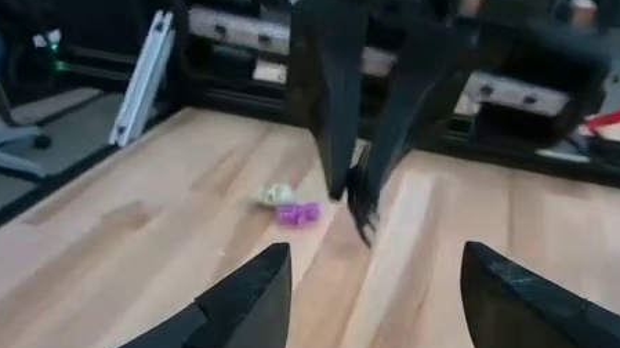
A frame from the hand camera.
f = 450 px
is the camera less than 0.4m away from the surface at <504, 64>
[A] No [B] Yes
B
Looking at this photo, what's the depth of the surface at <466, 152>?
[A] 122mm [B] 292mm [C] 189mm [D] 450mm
D
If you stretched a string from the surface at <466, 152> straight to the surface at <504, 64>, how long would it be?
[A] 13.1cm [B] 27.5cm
B
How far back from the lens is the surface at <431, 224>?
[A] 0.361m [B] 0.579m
A
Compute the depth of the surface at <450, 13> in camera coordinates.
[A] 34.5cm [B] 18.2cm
B
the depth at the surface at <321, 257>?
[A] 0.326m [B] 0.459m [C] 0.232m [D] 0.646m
A
